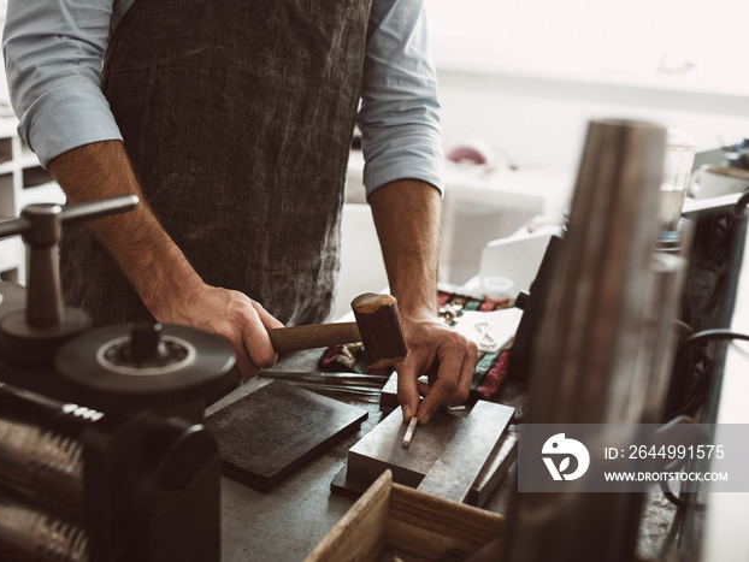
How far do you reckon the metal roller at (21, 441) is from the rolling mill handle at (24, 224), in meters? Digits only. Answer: 0.169
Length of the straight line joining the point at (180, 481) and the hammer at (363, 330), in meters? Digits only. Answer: 0.391
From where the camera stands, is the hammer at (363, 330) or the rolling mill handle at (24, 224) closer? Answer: rolling mill handle
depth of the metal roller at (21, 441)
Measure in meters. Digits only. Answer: 0.875
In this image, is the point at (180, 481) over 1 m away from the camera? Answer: nope
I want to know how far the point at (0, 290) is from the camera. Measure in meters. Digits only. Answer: 0.957
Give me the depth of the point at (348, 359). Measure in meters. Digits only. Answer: 1.546
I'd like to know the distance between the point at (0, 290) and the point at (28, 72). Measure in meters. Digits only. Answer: 0.541
